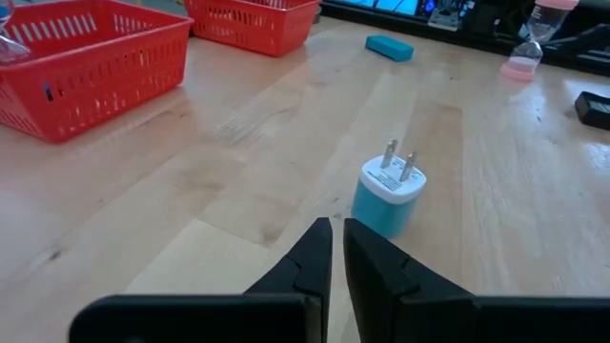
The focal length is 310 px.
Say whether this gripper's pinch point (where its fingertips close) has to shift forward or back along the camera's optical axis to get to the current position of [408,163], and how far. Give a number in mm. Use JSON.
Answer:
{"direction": "forward", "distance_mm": 48}

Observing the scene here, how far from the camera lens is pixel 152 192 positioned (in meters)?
0.18

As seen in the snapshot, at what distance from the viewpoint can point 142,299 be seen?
0.04m

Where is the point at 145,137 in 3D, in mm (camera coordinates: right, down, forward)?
(-115, -26, 218)

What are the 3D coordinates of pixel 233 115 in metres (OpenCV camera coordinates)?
(-0.061, -0.049, 0.257)

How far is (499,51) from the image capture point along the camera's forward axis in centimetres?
51.2

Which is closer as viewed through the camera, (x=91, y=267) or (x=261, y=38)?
(x=91, y=267)

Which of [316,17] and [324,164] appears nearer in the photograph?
[324,164]

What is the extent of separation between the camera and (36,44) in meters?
0.25

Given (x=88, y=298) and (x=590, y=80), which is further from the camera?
(x=590, y=80)

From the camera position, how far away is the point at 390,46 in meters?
0.42

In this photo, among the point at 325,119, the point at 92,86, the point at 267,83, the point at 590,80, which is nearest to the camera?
the point at 92,86

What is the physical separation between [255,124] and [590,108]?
35.0 cm

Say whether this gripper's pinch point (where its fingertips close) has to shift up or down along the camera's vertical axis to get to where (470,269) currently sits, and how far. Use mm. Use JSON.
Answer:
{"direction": "down", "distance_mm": 31}

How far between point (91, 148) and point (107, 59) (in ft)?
0.20

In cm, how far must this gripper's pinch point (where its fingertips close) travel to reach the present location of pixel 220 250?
7.0

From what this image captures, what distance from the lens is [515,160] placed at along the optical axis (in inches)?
9.93

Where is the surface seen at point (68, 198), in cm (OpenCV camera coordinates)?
(-13.0, 1.3, 16.6)

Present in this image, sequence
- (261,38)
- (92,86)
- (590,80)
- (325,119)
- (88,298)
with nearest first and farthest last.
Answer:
(88,298) → (92,86) → (325,119) → (261,38) → (590,80)

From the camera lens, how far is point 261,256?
0.15 meters

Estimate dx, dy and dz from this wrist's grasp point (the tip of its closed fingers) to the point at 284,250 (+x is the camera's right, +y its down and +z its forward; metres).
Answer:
(-0.022, 0.019, 0.047)

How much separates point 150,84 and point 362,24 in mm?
448

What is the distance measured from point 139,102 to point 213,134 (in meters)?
0.07

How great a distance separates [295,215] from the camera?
6.93 inches

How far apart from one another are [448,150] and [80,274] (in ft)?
0.84

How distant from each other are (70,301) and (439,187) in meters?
0.21

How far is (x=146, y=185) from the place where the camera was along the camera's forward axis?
181mm
